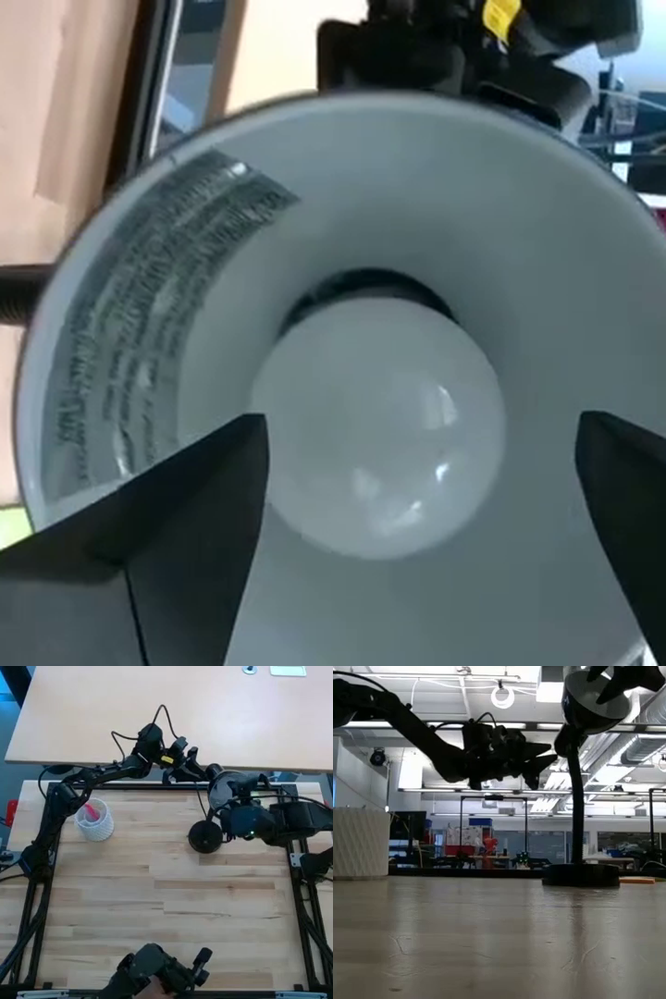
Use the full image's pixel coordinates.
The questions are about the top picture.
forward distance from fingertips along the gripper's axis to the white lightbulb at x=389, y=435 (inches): 1.8
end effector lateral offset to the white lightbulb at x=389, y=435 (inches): left 0.2
